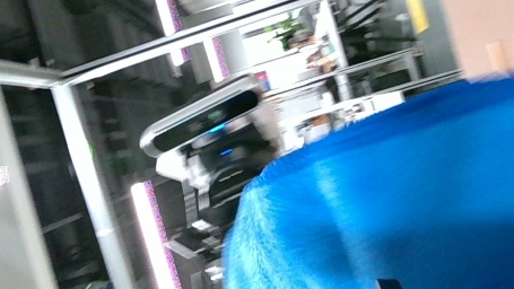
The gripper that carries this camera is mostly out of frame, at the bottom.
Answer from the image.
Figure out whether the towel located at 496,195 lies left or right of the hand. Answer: right
